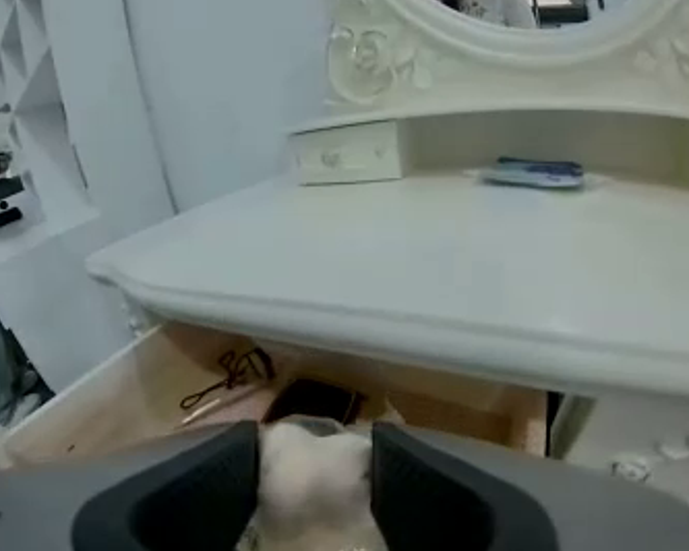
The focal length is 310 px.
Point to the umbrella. not visible
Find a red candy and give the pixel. not found
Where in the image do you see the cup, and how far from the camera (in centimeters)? not in frame
